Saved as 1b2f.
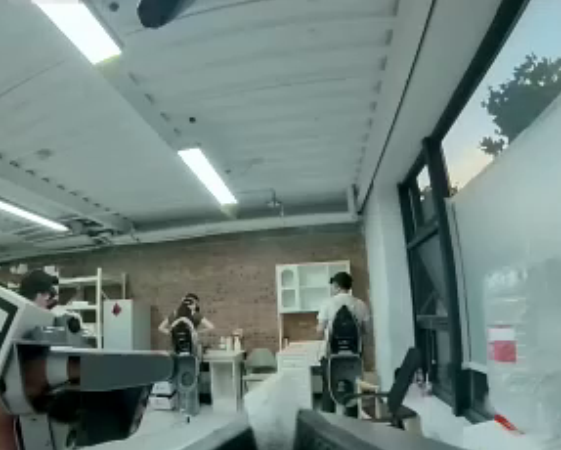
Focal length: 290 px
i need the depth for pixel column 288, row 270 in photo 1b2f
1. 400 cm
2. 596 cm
1
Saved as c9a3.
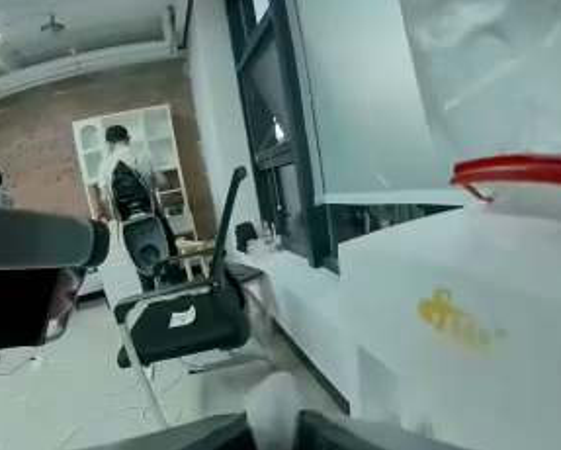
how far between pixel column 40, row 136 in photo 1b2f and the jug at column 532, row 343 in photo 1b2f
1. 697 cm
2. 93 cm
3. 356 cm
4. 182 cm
3
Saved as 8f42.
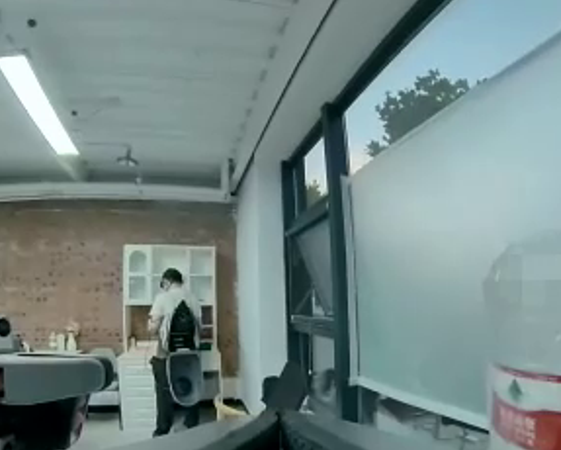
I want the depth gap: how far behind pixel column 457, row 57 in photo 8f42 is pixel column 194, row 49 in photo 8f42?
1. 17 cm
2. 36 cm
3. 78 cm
3
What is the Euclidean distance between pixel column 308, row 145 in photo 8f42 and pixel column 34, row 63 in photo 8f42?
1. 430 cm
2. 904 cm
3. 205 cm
3
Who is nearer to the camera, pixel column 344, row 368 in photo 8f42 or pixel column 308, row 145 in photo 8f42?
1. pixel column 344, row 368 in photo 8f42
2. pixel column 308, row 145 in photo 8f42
1
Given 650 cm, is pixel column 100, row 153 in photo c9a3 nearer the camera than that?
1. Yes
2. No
1
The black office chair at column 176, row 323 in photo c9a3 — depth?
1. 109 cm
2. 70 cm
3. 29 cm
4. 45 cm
1
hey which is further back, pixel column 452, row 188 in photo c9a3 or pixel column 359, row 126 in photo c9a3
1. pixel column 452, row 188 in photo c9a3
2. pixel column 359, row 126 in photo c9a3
2
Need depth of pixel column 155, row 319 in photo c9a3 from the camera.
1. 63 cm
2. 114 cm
2
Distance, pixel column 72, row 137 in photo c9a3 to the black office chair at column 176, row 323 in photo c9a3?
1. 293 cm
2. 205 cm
1
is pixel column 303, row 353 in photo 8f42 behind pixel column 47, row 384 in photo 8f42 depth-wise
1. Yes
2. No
1
